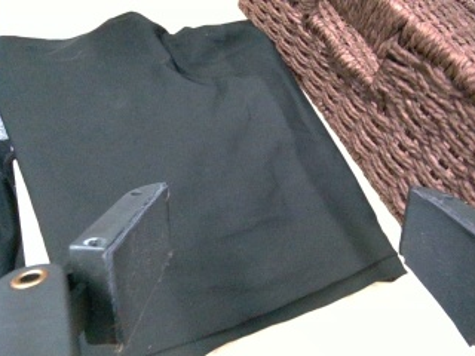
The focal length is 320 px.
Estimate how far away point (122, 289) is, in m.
0.068
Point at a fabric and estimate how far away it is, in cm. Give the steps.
Position in the image: (138, 107)
Edge pixels: (39, 219), (314, 112)
Apparent size = √((314 - 39)² + (219 - 112)²) = 295 px
Real size ≈ 20.7 cm
Distance = focal length · real size / apparent size = 320 · 20.7 / 295 = 22.5 cm
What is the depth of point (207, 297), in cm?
18.2
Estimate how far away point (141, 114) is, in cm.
23.0
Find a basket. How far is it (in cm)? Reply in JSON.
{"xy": [434, 77], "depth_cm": 16.3}
